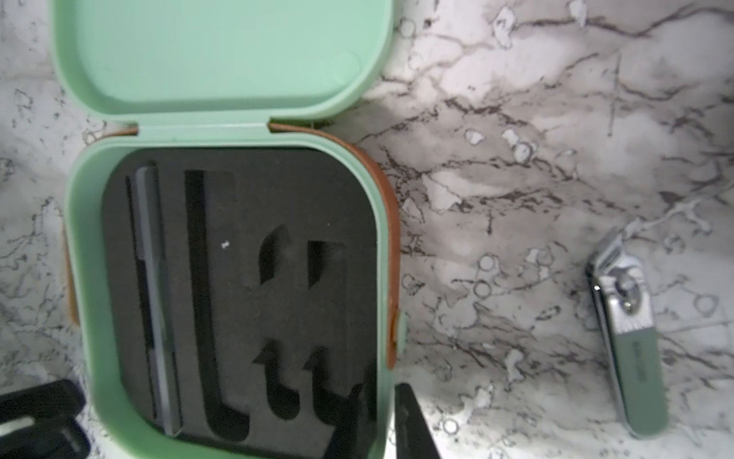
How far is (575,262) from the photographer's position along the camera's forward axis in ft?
0.29

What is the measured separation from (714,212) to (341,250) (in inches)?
4.07

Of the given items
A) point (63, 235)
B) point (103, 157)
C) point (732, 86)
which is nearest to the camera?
point (732, 86)

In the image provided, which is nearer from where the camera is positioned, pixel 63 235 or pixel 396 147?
pixel 396 147

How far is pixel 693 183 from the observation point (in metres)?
0.08

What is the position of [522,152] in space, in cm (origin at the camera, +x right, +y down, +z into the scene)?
(4.6, -2.1, 8.9)

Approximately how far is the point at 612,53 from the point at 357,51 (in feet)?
0.23

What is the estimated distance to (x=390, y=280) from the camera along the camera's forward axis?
89 millimetres

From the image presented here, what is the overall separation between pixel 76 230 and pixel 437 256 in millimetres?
116

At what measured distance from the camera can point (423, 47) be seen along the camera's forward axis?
0.09 meters

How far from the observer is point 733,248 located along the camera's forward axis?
80mm

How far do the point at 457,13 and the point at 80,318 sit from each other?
0.15 metres

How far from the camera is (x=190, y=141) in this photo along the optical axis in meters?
0.09

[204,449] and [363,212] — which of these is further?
[204,449]

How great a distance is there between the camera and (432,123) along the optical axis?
94 millimetres

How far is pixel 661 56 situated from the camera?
0.254 ft

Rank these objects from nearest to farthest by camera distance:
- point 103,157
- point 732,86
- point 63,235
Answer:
1. point 732,86
2. point 103,157
3. point 63,235

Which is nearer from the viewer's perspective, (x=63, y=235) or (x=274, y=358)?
(x=274, y=358)

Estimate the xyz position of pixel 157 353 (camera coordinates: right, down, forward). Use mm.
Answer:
(-72, 40, 113)

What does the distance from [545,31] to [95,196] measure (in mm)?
145

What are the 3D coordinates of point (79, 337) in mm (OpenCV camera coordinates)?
(-123, 44, 142)

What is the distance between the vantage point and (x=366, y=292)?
92 millimetres

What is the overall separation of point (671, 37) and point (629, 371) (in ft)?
0.27
